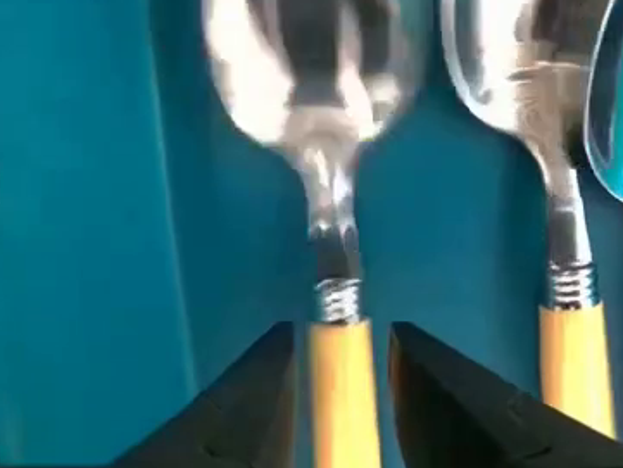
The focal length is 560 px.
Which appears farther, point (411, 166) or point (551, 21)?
point (411, 166)

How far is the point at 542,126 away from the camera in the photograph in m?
0.110

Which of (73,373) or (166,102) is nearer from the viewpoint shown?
(73,373)

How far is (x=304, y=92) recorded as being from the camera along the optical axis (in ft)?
0.348

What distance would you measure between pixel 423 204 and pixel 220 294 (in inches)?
2.15

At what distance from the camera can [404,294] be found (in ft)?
0.432

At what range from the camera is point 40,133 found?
9.3cm

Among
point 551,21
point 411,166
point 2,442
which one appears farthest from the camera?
point 411,166

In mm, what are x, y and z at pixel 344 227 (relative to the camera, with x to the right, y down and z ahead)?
(7, -1, 114)

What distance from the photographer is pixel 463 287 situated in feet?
0.425

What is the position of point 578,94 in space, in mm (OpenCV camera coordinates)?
(50, -26, 107)

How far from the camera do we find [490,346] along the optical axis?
132mm

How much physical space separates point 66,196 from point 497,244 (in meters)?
0.090

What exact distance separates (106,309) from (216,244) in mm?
36

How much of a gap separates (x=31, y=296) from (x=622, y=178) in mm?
109

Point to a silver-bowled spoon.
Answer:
(308, 52)

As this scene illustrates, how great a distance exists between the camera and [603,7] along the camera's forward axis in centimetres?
10.2

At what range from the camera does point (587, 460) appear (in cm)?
5.8
